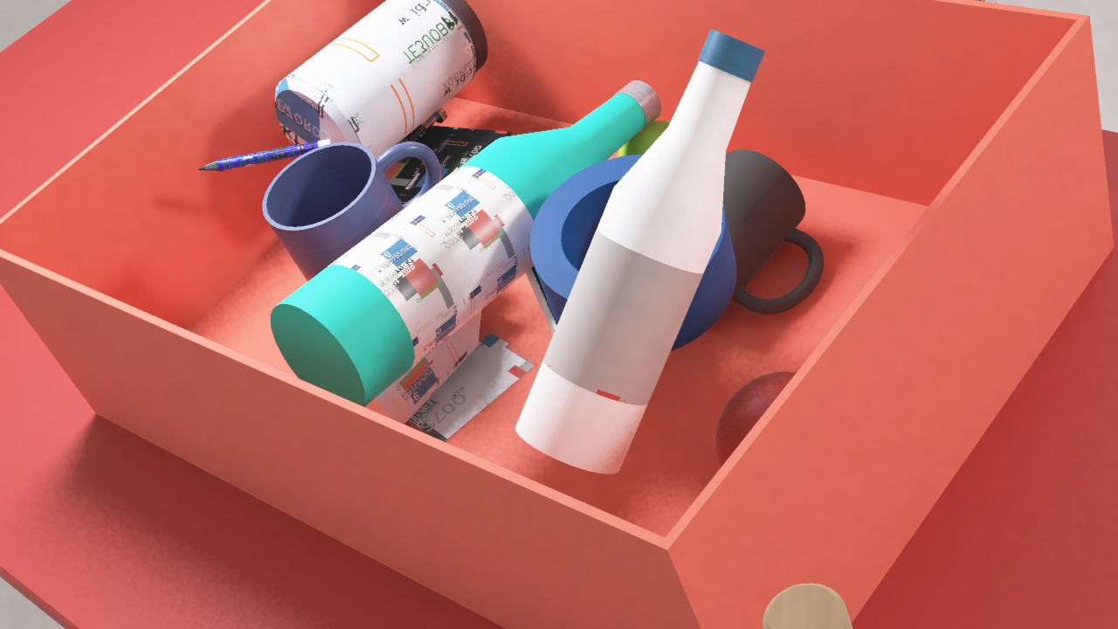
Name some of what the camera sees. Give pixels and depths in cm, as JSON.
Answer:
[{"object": "card", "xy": [472, 387], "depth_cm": 103.8}, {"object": "bottle", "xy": [640, 274], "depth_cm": 78.2}]

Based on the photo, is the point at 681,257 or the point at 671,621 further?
the point at 681,257

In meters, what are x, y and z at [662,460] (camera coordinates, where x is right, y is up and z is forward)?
(0.062, -0.088, 0.937)

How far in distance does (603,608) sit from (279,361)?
1.437ft

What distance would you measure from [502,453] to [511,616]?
14.5 centimetres

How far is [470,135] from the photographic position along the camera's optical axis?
1183 mm

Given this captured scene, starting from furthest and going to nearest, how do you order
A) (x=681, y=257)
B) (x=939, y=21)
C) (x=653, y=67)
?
(x=653, y=67)
(x=939, y=21)
(x=681, y=257)

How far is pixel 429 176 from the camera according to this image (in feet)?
3.428

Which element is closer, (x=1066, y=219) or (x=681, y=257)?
(x=681, y=257)

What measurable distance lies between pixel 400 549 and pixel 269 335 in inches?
11.71

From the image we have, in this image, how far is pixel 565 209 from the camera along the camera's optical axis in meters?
0.900

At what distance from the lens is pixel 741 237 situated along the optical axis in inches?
38.79

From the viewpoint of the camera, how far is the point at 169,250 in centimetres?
115.9

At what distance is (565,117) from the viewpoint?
1.228 m

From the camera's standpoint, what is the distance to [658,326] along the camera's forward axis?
79.2cm

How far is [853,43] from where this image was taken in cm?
96.8

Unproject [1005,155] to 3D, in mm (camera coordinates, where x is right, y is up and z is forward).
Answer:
(233, 83, 813)

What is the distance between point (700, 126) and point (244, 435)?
354 millimetres
